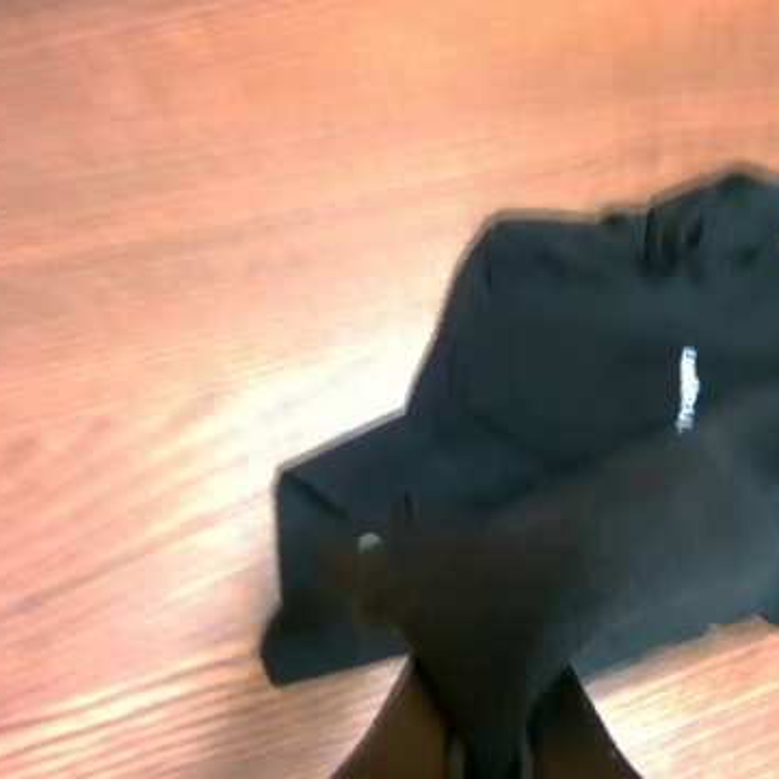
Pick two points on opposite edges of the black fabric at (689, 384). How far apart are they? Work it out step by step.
Physical size ~ 24.3 cm
Opposite edges: (630, 213), (770, 620)
Apparent size = sqrt((770 - 630)**2 + (620 - 213)**2) = 430 px
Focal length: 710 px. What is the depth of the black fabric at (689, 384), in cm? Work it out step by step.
Depth = focal length * physical size / apparent size = 710 * 24.3 / 430 = 40.1 cm
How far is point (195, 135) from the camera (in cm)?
38.8
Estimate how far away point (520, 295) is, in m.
0.399
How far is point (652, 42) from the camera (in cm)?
47.9
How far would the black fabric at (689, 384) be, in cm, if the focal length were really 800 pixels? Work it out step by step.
Depth = focal length * physical size / apparent size = 800 * 24.3 / 430 = 45.2 cm
